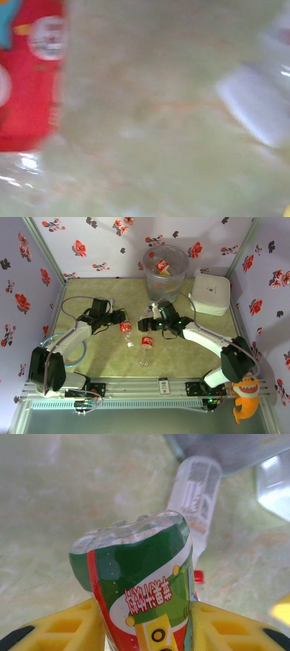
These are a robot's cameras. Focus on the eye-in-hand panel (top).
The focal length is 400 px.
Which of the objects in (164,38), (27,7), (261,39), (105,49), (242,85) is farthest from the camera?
(105,49)

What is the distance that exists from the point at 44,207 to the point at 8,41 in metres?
0.186

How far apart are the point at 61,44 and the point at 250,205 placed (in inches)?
5.54

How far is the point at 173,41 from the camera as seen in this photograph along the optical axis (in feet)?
0.891

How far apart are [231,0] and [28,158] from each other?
0.166m

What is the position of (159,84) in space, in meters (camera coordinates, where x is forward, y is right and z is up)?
(0.272, 0.009, 0.017)

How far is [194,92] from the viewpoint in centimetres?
25.9

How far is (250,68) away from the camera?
7.69 inches

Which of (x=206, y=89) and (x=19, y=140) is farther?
(x=206, y=89)

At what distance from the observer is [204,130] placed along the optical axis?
25.1cm

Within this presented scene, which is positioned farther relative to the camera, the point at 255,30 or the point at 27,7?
the point at 255,30

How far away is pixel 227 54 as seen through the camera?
25.2 centimetres

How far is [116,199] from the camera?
27.2cm

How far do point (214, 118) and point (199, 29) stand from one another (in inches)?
2.36

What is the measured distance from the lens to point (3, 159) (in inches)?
6.13

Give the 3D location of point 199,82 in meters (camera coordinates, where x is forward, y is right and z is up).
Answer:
(0.258, 0.034, 0.017)

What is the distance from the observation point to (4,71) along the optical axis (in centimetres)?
14.4

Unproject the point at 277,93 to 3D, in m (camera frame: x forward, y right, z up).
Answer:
(0.184, 0.058, 0.007)

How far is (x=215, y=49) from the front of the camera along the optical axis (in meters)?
0.257

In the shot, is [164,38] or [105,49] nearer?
[164,38]

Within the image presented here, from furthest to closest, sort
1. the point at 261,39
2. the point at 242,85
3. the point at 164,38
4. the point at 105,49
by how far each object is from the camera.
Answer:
the point at 105,49 → the point at 164,38 → the point at 261,39 → the point at 242,85

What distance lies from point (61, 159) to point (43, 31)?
0.166 m
